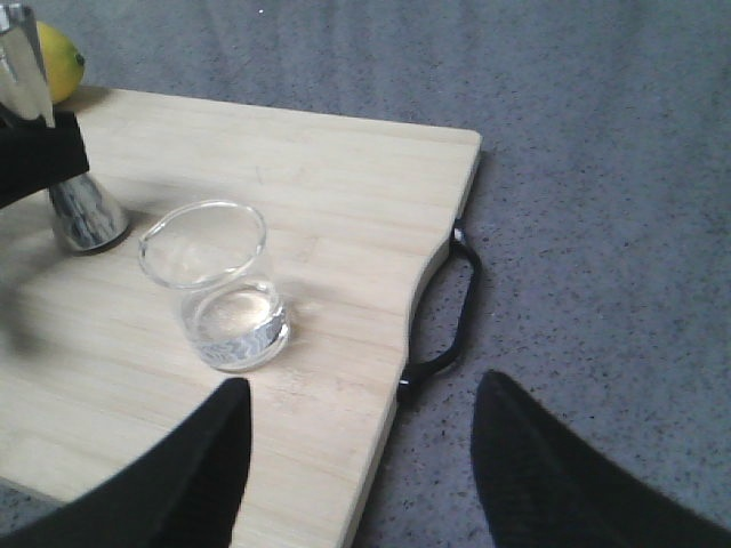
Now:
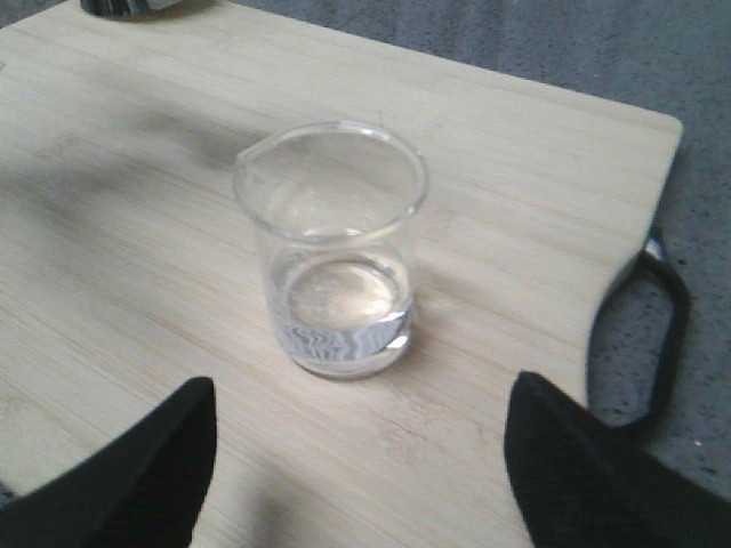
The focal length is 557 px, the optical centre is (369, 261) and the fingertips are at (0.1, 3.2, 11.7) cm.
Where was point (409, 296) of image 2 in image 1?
[279, 303]
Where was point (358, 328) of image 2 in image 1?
[249, 333]
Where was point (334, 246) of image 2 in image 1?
[219, 284]
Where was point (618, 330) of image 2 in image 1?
[440, 297]
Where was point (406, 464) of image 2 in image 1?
[292, 413]
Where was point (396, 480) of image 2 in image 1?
[286, 424]
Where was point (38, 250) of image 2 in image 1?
[9, 328]
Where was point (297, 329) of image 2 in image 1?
[209, 345]
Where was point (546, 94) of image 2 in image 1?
[381, 129]
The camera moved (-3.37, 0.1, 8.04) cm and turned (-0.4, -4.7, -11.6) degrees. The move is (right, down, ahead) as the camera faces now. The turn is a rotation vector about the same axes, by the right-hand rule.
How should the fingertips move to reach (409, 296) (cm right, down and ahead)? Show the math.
In image 1: (279, 303)
Lens distortion: small
With the camera's turn undone = (279, 303) rotated by (0.4, 4.7, 11.6) degrees = (319, 285)
Disparity in x = 319 - 409 = -90 px
Pixels from centre = 319 - 369 = -50 px
Depth = (focal length * move right - pixels from centre * move ahead) / disparity = (557 * (-3.37) - (-50) * 8.04) / (-90) = (-1877.09 - (-402)) / (-90) = -1475.09 / (-90) = 16.4 cm
Right of the camera = (x - centre x) * depth / focal length = (409 - 369) * 16.4 / 557 = 1.2 cm
Down from the camera = (y - centre y) * depth / focal length = (296 - 261) * 16.4 / 557 = 1.0 cm
From the fingertips = (right, down, depth) - fingertips = (1.2, 1.0, 16.4) - (0.1, 3.2, 11.7) = (1.1, -2.2, 4.7) cm
Between the fingers? no
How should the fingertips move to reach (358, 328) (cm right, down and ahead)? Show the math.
In image 1: (249, 333)
Lens distortion: small
With the camera's turn undone = (249, 333) rotated by (0.4, 4.7, 11.6) degrees = (284, 307)
Disparity in x = 284 - 358 = -74 px
Pixels from centre = 284 - 369 = -85 px
Depth = (focal length * move right - pixels from centre * move ahead) / disparity = (557 * (-3.37) - (-85) * 8.04) / (-74) = (-1877.09 - (-683.4)) / (-74) = -1193.69 / (-74) = 16.1 cm
Right of the camera = (x - centre x) * depth / focal length = (358 - 369) * 16.1 / 557 = -0.3 cm
Down from the camera = (y - centre y) * depth / focal length = (328 - 261) * 16.1 / 557 = 1.9 cm
From the fingertips = (right, down, depth) - fingertips = (-0.3, 1.9, 16.1) - (0.1, 3.2, 11.7) = (-0.4, -1.3, 4.4) cm
Between the fingers? no
